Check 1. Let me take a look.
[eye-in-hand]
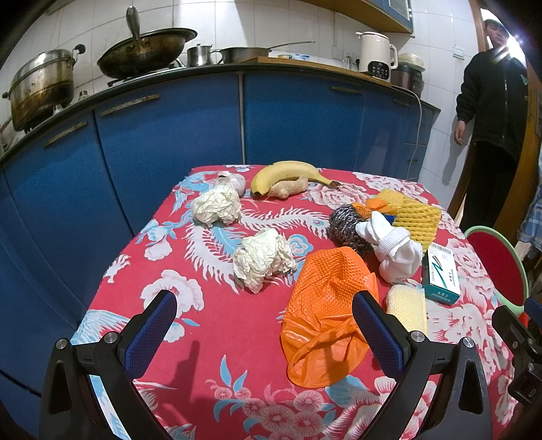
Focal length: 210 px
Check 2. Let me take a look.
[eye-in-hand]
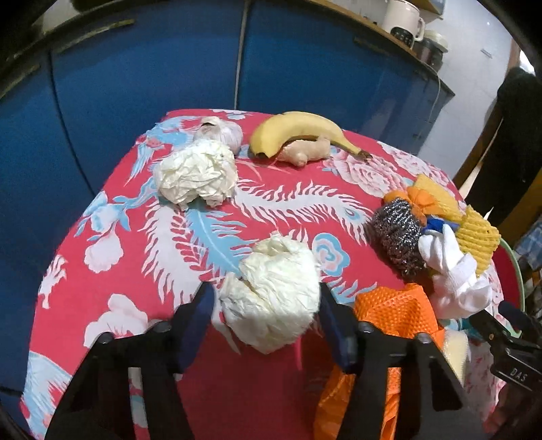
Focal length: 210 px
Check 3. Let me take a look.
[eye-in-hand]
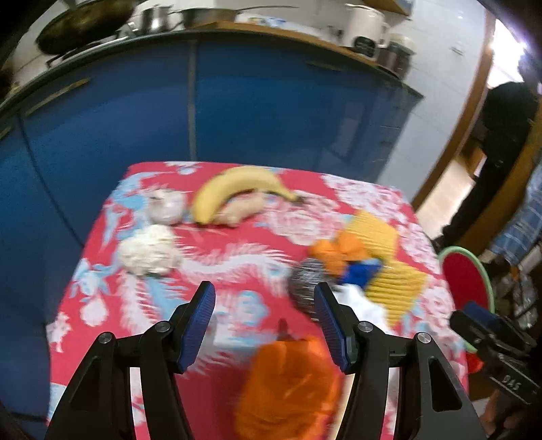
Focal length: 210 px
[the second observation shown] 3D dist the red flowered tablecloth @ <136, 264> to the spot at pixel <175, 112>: 285 millimetres
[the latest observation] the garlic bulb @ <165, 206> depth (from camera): 230 millimetres
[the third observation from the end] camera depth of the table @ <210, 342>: 158 millimetres
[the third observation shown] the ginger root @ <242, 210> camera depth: 262 millimetres
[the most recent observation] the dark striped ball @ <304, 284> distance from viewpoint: 191 millimetres
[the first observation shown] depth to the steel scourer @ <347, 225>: 229 millimetres
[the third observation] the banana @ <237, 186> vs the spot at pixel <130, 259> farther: the banana @ <237, 186>
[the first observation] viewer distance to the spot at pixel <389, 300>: 163 millimetres
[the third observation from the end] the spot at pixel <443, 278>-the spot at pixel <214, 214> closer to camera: the spot at pixel <443, 278>
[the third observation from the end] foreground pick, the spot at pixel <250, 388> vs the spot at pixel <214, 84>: the spot at pixel <250, 388>
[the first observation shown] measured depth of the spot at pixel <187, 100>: 408 millimetres
